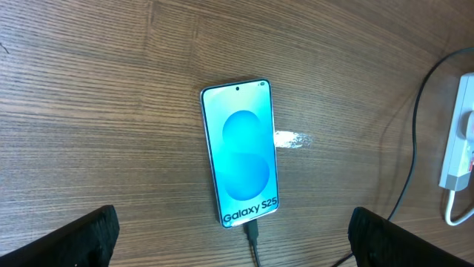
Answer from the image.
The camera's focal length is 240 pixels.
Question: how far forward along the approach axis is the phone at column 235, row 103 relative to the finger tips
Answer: about 14.0 cm

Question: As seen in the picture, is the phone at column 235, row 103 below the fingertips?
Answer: no

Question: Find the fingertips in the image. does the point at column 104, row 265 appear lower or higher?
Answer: lower

